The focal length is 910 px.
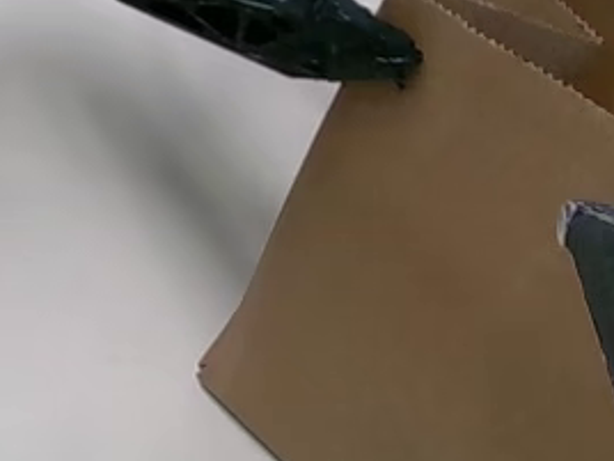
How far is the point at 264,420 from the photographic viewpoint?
0.909ft

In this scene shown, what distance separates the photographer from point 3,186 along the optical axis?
1.034 ft

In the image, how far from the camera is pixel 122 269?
308mm

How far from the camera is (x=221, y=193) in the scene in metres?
0.334

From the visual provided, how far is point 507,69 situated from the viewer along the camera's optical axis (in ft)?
0.618

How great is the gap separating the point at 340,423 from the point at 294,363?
0.066ft

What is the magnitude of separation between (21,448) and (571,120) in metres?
0.179

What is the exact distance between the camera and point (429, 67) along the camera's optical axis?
20.1 cm

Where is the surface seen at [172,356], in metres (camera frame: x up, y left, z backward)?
(-0.040, 0.043, -0.293)

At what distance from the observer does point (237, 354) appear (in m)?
0.274

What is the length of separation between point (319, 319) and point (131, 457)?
73mm

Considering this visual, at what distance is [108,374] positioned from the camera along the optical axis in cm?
28.4

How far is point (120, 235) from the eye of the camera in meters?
0.316

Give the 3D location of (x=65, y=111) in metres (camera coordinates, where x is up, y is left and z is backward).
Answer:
(0.046, 0.093, -0.340)

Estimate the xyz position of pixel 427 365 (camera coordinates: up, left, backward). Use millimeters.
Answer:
(-33, -29, -233)
